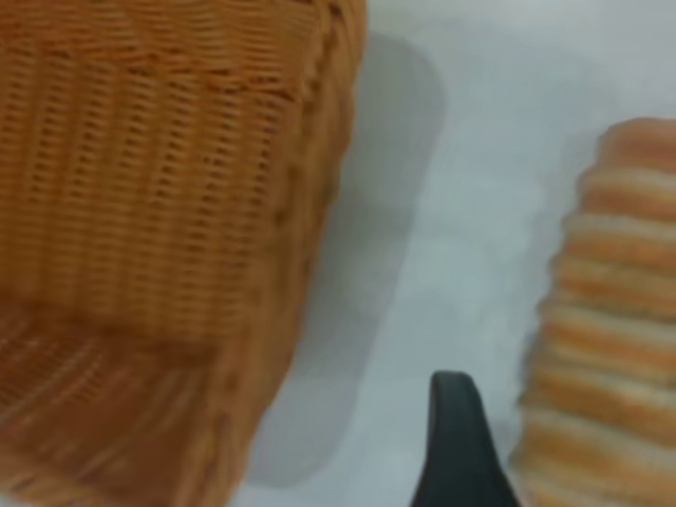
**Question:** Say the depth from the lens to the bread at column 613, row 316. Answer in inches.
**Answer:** About 7.7 in from the camera.

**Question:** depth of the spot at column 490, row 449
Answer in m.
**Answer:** 0.097 m.

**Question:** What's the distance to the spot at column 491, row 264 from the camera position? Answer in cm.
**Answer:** About 25.5 cm from the camera.

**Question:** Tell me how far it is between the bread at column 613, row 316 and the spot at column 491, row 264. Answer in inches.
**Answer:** Estimated: 2.5 in.

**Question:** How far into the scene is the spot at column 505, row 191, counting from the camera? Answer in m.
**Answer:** That's 0.257 m.

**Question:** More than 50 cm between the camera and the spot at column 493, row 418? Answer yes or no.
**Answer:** No

